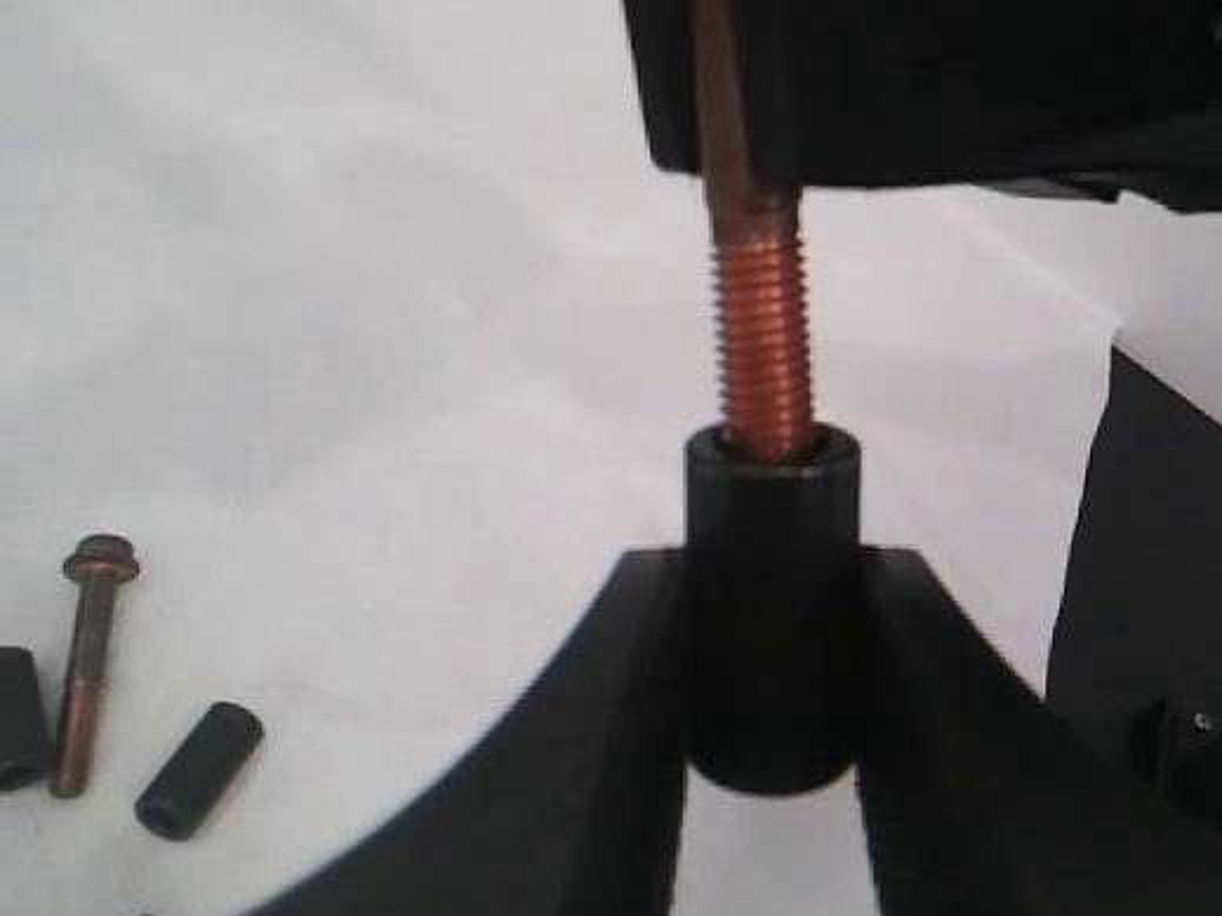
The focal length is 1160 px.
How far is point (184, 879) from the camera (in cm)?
31.4
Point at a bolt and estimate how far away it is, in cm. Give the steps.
Position in the image: (102, 563)
Endpoints: (90, 770), (103, 535)
Size in the image = √((103 - 90)² + (770 - 535)²) = 235 px
True size ≈ 6.7 cm
Distance = focal length × true size / size in the image = 1160 × 6.7 / 235 = 33.1 cm
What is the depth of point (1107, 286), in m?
0.73
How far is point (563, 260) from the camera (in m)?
0.56
